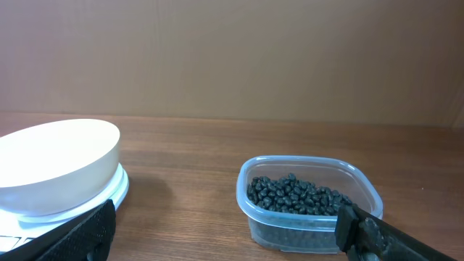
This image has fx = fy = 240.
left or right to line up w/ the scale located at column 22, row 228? Left
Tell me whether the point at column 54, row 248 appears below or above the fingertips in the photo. Below
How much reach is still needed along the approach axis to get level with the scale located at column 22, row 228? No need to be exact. 13cm
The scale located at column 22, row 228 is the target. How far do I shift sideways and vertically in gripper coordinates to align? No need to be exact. Left: 25cm / down: 15cm
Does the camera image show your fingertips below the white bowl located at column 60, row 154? Yes
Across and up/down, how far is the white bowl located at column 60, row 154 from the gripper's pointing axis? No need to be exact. Left: 27cm / down: 12cm
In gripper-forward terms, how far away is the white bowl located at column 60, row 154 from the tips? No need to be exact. 24cm
